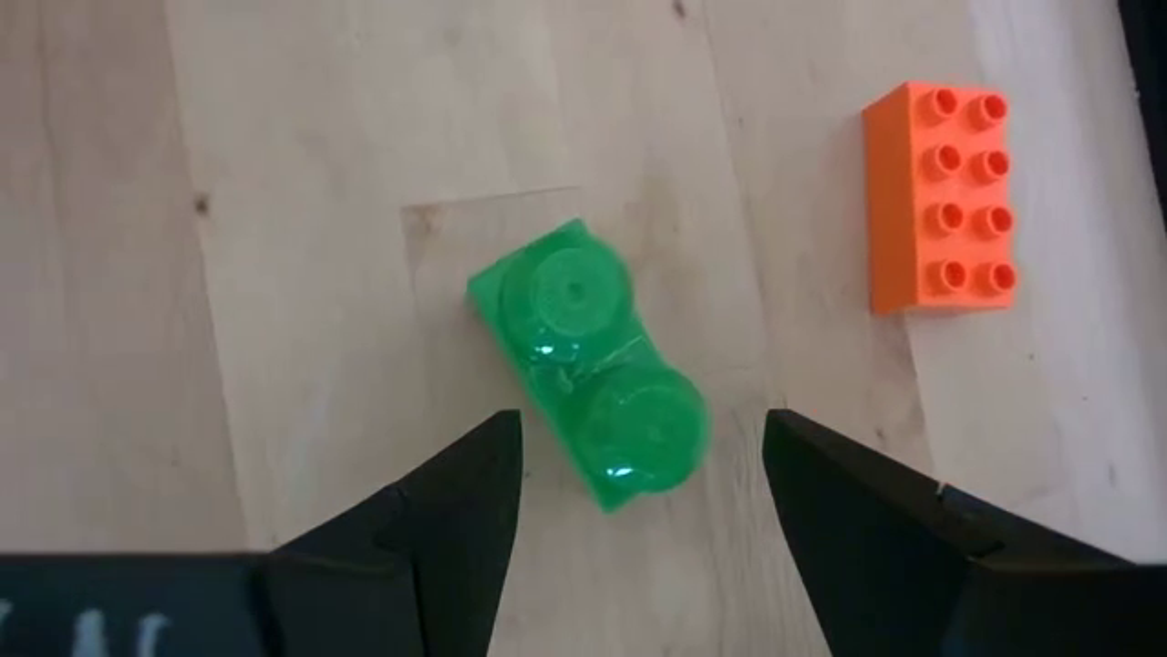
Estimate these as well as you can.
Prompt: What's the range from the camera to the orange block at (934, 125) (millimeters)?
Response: About 161 mm.

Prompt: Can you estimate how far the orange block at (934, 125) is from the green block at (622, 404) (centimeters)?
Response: About 12.1 cm.

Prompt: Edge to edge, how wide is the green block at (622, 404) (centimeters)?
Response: About 2.9 cm.

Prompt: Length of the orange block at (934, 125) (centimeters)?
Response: About 6.0 cm.

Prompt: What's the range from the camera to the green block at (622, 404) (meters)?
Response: About 0.120 m.

